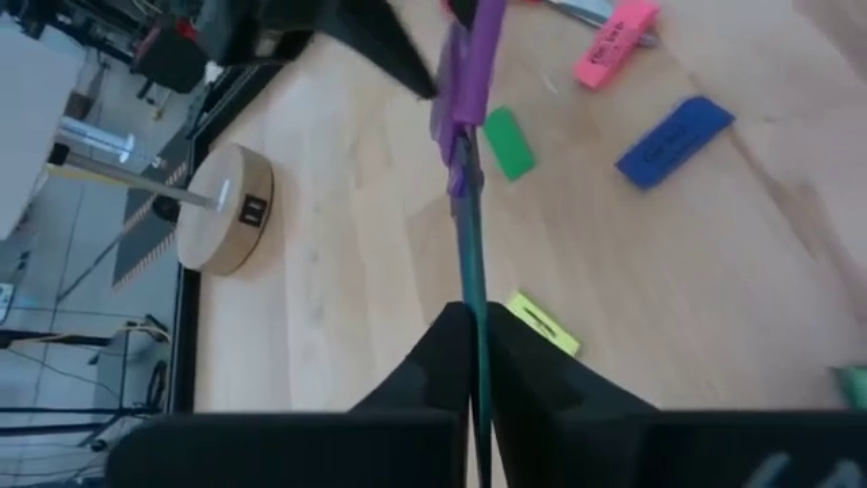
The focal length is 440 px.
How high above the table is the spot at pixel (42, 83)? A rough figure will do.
19cm
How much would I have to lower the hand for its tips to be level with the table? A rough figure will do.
12cm
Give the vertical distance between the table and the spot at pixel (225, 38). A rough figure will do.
15cm
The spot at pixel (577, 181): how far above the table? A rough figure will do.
0cm
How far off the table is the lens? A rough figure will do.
21cm
